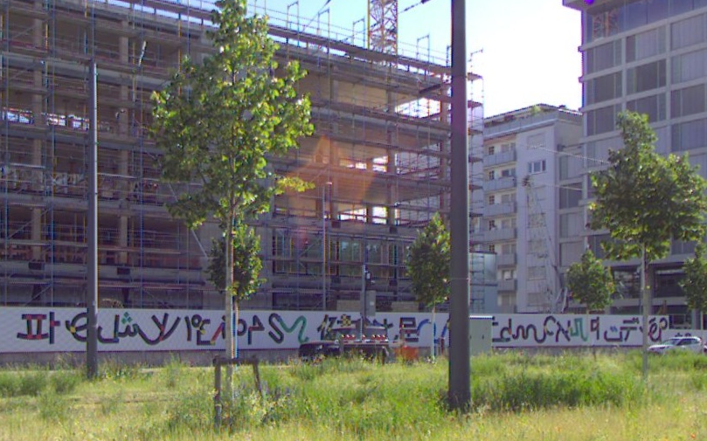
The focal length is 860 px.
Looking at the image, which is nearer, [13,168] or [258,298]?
[13,168]

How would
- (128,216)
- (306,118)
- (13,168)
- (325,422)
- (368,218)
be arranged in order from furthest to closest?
1. (368,218)
2. (128,216)
3. (13,168)
4. (306,118)
5. (325,422)

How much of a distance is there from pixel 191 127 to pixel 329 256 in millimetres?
48225

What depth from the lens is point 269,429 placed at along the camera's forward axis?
9.26m

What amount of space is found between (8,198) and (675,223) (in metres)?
37.0

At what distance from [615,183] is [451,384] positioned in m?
5.98

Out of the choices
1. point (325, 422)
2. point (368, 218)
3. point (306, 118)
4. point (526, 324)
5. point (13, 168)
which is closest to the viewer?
point (325, 422)

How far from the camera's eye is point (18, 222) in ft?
174

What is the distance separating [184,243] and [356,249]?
15.0 meters

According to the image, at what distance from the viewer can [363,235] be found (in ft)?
203

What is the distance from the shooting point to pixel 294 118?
11448mm

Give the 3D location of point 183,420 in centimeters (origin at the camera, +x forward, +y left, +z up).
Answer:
(1060, 215, -243)

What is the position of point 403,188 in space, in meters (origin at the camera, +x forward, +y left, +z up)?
(63.89, -3.29, 2.15)

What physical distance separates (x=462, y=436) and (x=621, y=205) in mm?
9705

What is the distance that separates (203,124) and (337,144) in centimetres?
5968

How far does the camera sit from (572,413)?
1269cm

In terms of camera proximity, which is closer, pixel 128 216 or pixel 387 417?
pixel 387 417

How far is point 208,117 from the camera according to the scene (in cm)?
1170

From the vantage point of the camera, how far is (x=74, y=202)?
47182 millimetres

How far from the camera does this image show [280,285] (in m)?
56.3

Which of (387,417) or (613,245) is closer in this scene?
(387,417)

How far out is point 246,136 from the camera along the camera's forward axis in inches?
448

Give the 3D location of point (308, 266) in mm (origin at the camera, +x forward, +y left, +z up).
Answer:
(58318, 3184, -3000)
